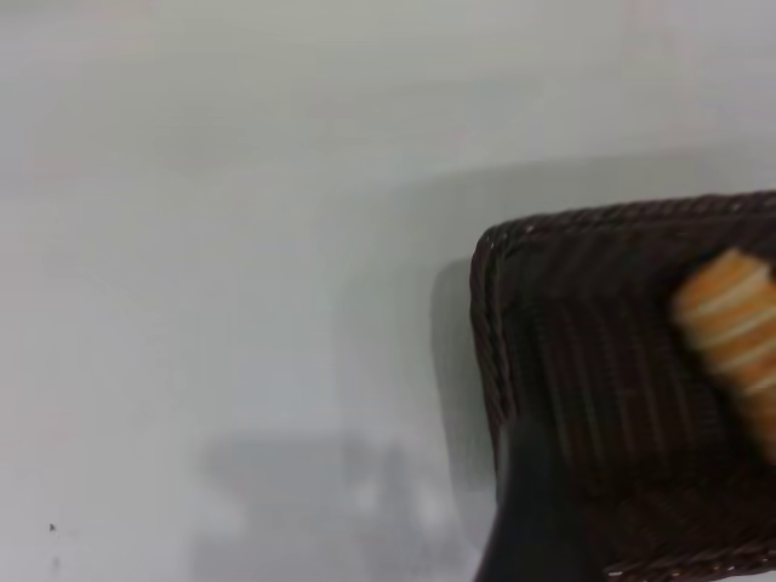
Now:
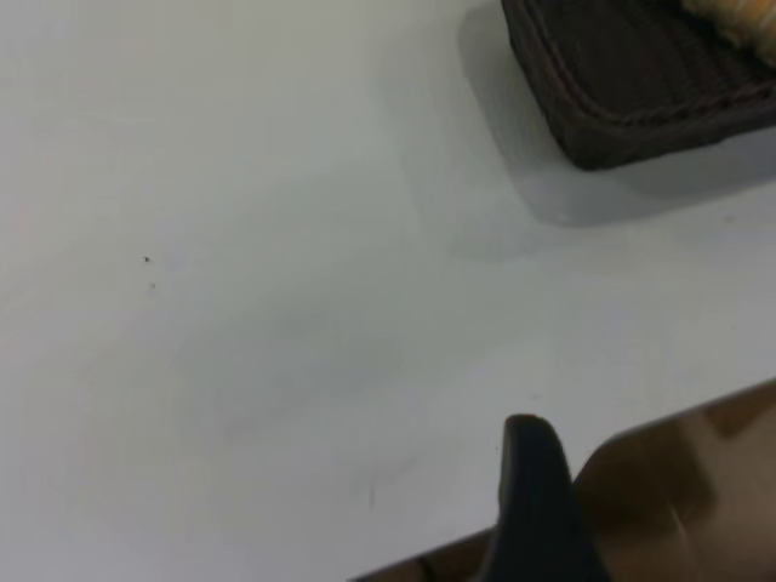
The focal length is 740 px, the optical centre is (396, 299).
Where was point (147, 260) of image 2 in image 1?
[53, 528]
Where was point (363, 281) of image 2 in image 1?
out of view
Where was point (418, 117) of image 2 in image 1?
[373, 393]
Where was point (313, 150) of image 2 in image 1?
[253, 416]
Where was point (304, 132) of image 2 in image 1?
[248, 390]
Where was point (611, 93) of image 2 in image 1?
[575, 413]
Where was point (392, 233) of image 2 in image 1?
[319, 539]
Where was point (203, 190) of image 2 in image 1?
[124, 447]
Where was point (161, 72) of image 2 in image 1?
[100, 277]
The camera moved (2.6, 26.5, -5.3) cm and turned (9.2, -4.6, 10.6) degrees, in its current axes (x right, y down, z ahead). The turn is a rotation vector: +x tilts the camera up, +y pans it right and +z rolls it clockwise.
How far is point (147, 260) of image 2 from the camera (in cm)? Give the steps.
Match in image 1: (53, 528)
Lens distortion: small
Corrected for the turn = (53, 528) rotated by (-9.2, 4.6, -10.6) degrees = (161, 714)
Parallax in y = 714 − 260 = 454 px
Pixels from centre = 714 − 299 = 415 px
Depth = (focal length × move down − pixels from centre × move ahead) ÷ parallax = (740 × 26.5 − 415 × (-5.3)) ÷ 454 = (19610 − (-2199.5)) ÷ 454 = 21809.5 ÷ 454 = 48.0 cm
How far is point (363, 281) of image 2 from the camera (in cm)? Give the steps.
Match in image 1: out of view, so can't triangulate
Depth ≈ 46.9 cm
